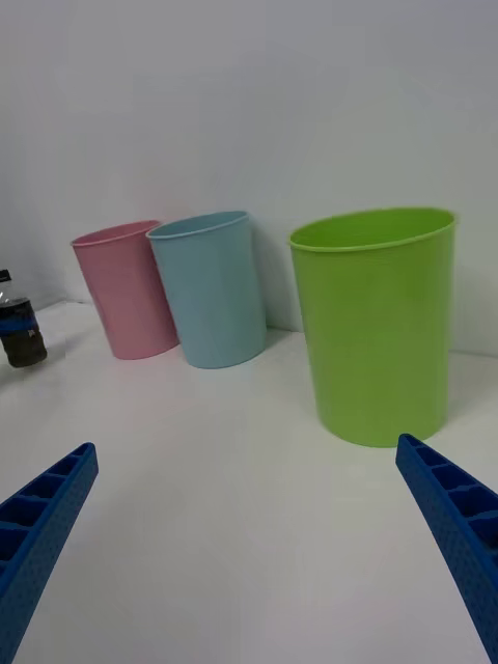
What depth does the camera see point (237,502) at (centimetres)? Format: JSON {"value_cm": 40.6}
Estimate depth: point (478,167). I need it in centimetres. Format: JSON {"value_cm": 43.2}
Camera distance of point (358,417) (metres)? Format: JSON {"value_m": 0.422}
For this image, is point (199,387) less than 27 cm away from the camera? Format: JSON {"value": false}
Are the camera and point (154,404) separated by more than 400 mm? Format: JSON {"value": true}
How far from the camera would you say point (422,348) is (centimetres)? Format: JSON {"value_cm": 37.3}
